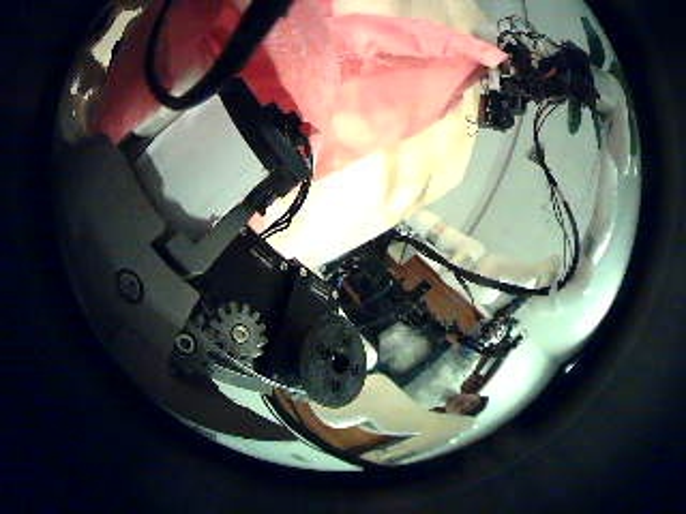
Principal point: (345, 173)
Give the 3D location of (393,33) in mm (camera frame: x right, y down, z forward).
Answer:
(72, -211, 188)

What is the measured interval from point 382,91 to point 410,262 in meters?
1.844

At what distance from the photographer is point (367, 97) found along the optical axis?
219 mm

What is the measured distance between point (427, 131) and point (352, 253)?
465mm

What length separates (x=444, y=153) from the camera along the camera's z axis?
472 mm

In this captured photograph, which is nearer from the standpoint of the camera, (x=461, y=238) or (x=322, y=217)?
(x=322, y=217)

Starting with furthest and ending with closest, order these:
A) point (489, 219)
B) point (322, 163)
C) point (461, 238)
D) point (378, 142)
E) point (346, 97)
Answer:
point (489, 219) → point (461, 238) → point (378, 142) → point (322, 163) → point (346, 97)

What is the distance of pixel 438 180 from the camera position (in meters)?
0.536

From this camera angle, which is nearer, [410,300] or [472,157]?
[410,300]

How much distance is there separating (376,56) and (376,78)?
32 mm

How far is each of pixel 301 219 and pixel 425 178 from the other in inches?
15.14

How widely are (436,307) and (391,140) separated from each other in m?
1.778

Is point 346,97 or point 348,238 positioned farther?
point 348,238

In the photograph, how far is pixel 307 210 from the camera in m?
0.285

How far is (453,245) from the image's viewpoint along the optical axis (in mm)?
441

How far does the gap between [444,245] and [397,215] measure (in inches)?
7.98

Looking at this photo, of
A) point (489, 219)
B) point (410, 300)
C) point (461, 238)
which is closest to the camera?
point (410, 300)

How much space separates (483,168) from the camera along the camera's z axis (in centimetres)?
94.3

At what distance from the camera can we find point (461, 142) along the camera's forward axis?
521 millimetres

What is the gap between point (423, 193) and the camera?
0.514 meters

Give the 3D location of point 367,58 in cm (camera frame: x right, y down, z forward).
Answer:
(3.0, -15.7, 19.2)

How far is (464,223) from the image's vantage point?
3.876ft

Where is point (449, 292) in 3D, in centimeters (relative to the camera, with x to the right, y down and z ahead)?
(103.4, 118.7, 119.5)
